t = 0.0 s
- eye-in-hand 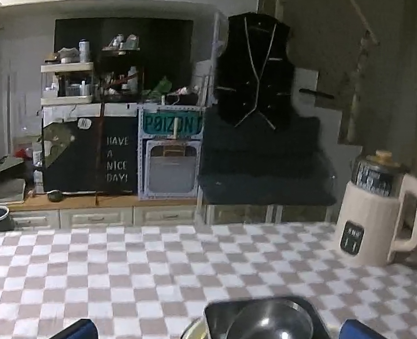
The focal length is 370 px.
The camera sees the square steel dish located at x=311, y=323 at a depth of 37 centimeters.
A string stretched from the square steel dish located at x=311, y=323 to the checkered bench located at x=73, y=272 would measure 43 centimeters.
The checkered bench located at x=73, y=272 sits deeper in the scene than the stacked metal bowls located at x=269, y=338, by 25 centimeters.
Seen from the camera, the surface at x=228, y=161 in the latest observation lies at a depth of 228 centimeters.
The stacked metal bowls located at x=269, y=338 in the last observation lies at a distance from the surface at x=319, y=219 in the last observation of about 217 centimeters.
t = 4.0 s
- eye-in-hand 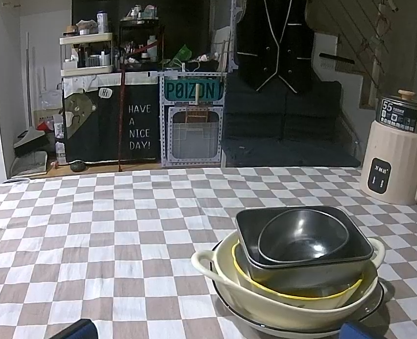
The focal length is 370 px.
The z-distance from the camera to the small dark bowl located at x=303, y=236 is 39 centimeters.
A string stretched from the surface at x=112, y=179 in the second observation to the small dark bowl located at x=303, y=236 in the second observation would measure 49 centimeters.
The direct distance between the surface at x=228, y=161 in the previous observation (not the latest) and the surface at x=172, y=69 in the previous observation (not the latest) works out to 79 centimeters.
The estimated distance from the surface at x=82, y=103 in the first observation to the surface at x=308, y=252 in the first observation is 181 centimeters.
